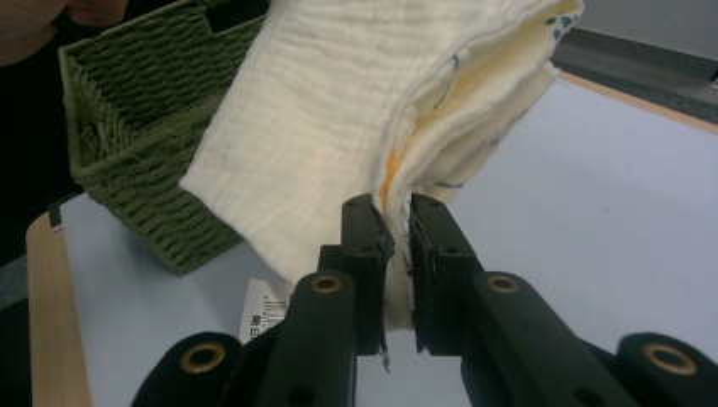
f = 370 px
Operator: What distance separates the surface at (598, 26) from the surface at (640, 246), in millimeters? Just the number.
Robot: 1669
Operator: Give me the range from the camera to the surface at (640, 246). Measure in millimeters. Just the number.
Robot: 256
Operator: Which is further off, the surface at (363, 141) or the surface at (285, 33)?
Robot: surface at (285, 33)
